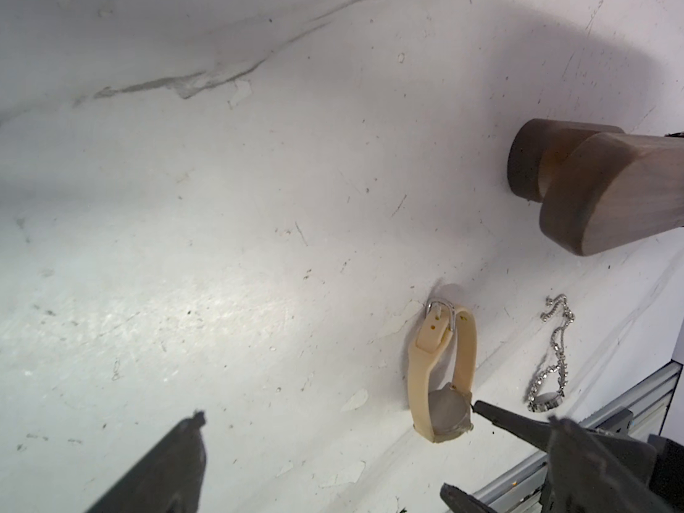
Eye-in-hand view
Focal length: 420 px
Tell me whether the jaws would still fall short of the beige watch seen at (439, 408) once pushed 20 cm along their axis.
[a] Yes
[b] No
b
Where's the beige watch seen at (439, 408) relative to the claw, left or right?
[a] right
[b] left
a
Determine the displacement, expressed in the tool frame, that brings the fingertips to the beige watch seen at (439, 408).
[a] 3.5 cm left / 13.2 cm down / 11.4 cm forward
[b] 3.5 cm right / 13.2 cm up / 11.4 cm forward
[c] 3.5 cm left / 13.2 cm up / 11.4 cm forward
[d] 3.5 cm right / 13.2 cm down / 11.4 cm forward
d
